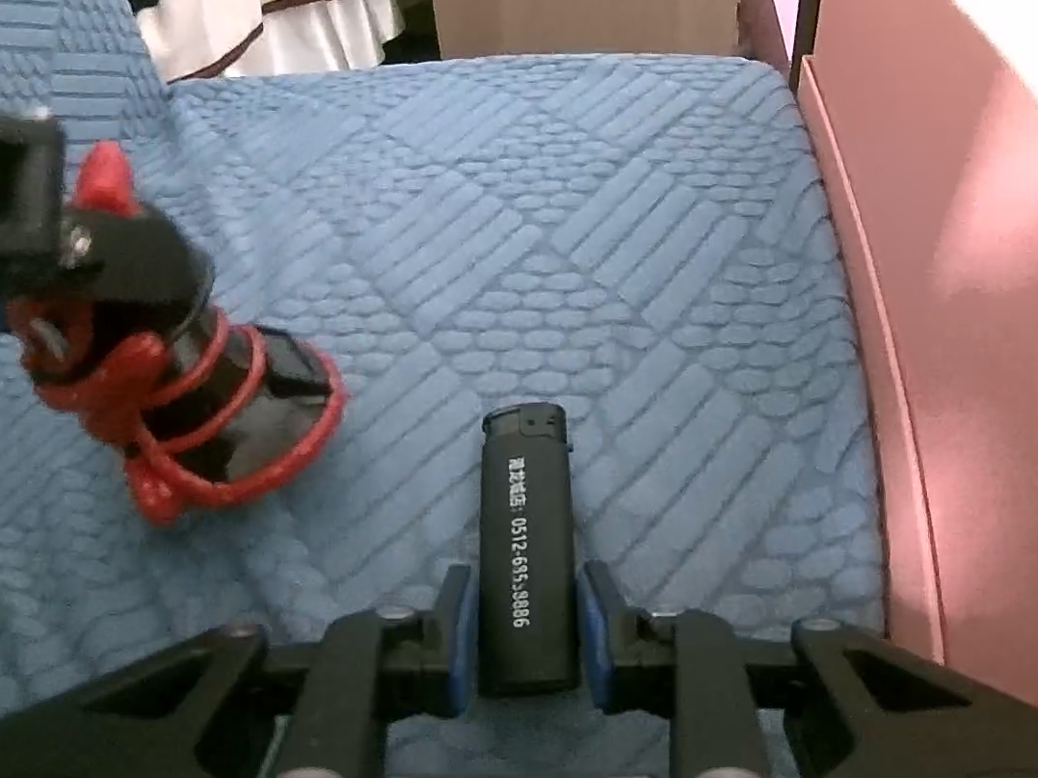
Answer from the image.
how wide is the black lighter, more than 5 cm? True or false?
false

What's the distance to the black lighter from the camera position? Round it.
about 15 cm

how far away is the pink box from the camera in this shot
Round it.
about 13 cm

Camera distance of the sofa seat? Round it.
about 28 cm

